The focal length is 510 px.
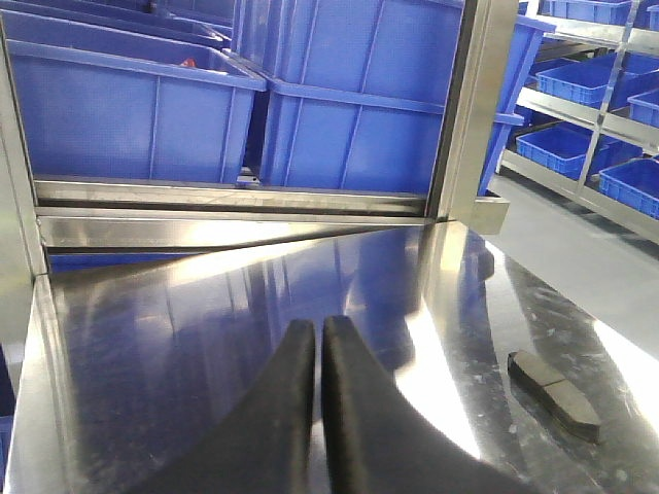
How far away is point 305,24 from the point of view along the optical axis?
70.4 cm

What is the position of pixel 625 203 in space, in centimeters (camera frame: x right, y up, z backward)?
(168.8, 11.2, -283.4)

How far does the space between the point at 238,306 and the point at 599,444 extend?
14.51 inches

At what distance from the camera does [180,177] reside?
725 mm

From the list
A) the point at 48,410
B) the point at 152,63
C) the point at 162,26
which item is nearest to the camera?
the point at 48,410

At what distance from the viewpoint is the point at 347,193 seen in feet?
2.606

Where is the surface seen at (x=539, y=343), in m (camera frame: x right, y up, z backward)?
(0.237, -0.129, -0.553)

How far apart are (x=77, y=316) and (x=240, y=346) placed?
0.580ft

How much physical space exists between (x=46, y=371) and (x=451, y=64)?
680mm

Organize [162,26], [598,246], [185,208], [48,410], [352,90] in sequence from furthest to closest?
[598,246]
[162,26]
[352,90]
[185,208]
[48,410]

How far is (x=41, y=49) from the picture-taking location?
0.588 m

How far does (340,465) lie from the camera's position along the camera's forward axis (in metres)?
0.073

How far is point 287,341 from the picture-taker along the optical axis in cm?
10.8

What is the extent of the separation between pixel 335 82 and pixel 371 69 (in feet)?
0.196

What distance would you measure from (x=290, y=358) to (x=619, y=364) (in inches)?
21.55

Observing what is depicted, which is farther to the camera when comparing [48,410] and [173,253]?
[173,253]

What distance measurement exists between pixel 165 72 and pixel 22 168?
206 millimetres

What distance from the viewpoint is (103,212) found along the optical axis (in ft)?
2.050

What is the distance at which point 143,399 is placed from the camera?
43.8 centimetres

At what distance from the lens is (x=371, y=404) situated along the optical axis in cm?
8.0

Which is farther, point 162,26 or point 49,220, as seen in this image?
point 162,26

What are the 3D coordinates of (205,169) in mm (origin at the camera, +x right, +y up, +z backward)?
(-163, 78, -734)
